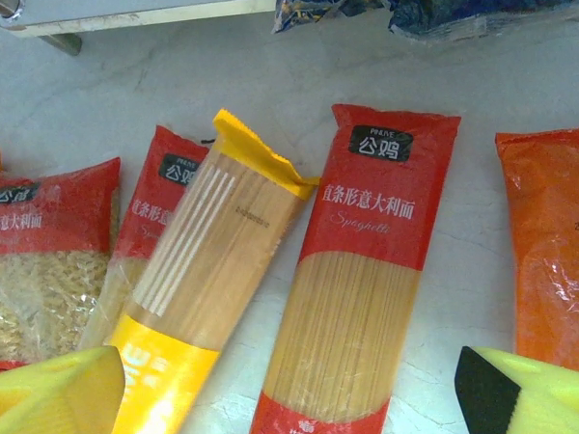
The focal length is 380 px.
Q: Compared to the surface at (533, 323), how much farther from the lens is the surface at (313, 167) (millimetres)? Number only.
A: 92
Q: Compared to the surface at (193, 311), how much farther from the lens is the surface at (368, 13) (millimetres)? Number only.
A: 40
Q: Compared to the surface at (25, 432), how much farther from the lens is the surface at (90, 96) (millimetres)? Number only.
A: 334
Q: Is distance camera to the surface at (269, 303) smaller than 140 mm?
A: no
